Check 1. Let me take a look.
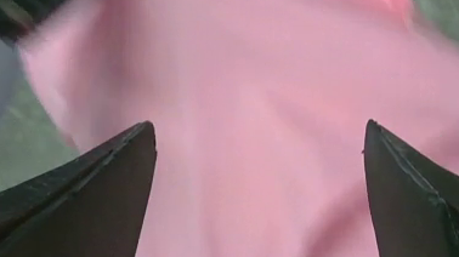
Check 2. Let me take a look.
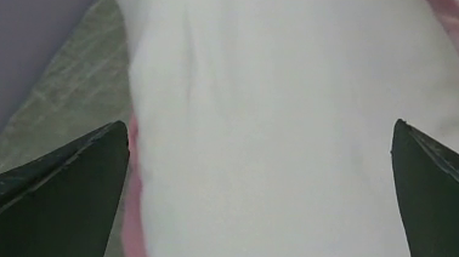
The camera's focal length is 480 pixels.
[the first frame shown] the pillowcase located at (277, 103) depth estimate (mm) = 290
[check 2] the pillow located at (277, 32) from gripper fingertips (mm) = 220
